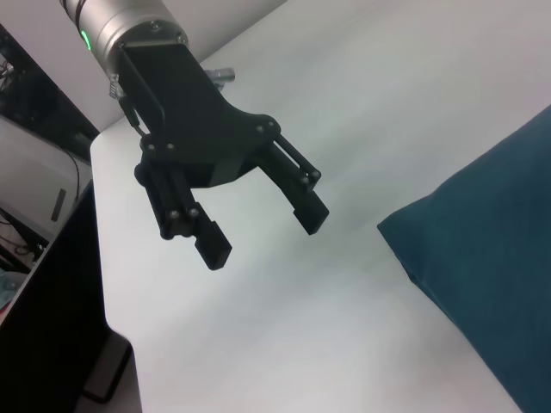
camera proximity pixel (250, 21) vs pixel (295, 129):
pixel (295, 129)
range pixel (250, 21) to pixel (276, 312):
0.541 m
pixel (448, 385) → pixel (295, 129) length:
0.313 m
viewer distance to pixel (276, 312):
0.406 m
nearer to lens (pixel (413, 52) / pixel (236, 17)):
pixel (413, 52)
